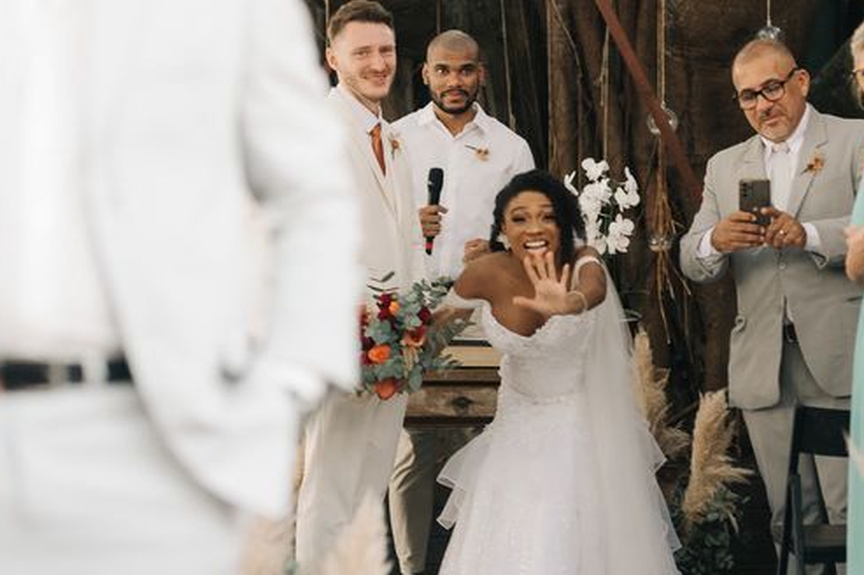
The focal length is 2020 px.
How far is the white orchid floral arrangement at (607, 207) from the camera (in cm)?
768.8
